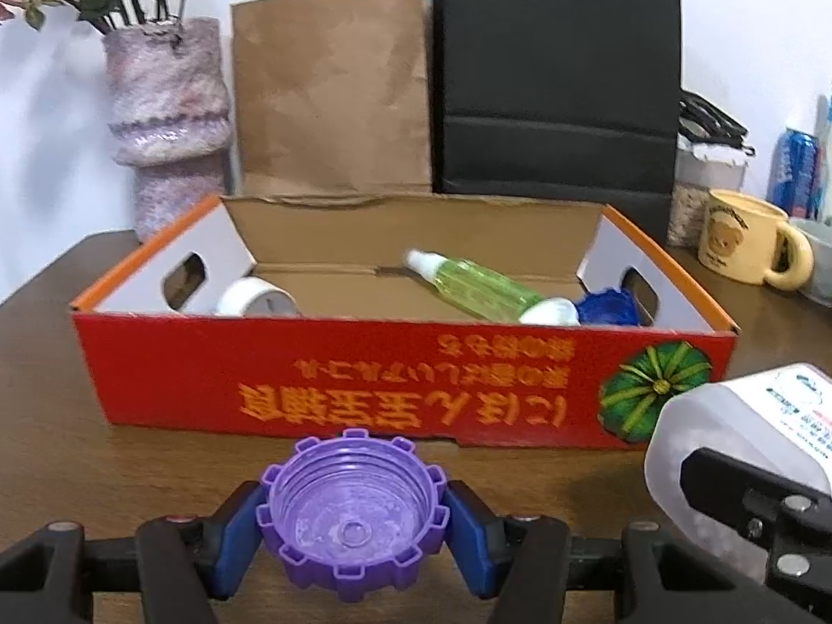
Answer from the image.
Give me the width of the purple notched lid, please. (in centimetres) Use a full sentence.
The purple notched lid is approximately 5 centimeters in width.
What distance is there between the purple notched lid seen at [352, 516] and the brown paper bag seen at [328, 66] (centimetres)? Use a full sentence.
The brown paper bag seen at [328, 66] lies at a distance from the purple notched lid seen at [352, 516] of about 49 centimeters.
